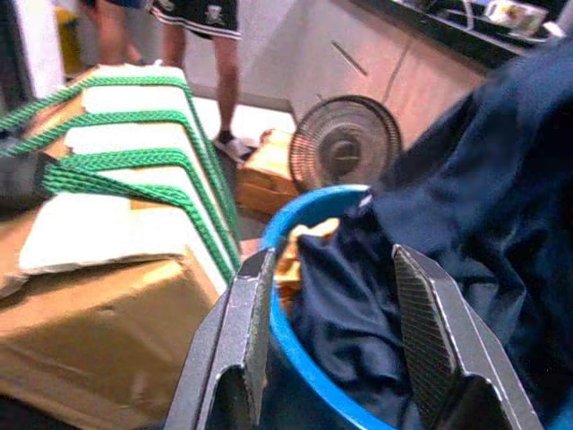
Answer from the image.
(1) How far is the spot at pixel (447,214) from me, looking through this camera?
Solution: 11 in
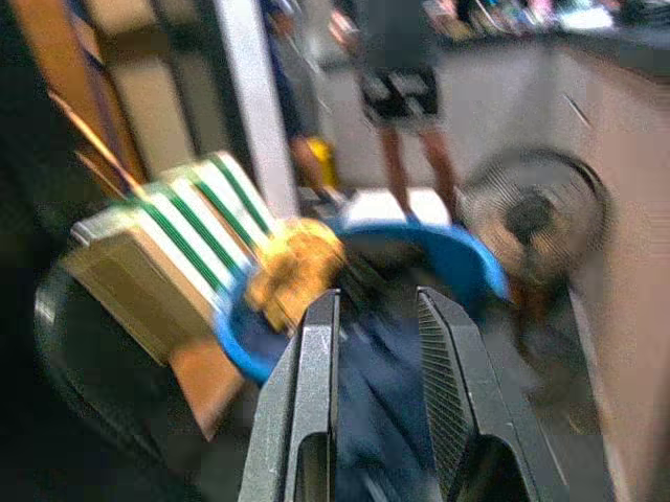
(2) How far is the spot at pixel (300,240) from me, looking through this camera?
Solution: 22 in
